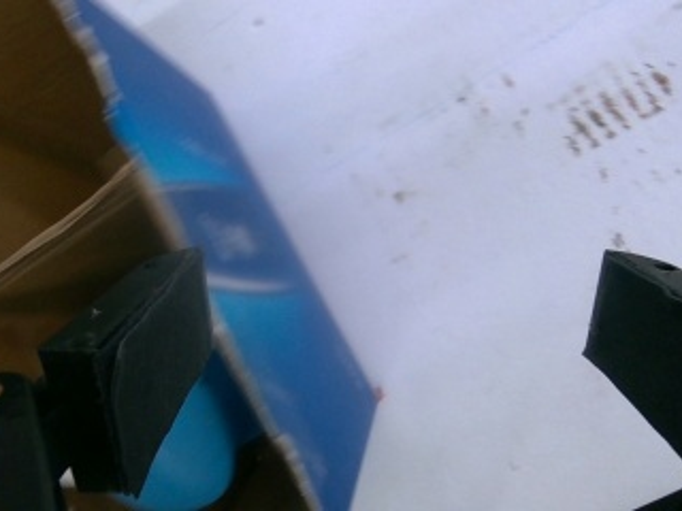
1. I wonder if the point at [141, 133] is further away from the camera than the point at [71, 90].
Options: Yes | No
No
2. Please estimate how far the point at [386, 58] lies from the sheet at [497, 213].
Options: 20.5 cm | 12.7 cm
12.7 cm
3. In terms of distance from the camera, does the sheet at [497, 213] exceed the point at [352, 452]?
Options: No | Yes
Yes
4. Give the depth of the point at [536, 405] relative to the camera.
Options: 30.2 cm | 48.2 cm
30.2 cm
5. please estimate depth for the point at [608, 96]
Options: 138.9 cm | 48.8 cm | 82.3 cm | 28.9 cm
28.9 cm
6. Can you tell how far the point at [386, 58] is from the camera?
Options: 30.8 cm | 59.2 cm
30.8 cm
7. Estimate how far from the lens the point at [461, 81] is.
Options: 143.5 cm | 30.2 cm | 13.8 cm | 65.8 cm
30.2 cm
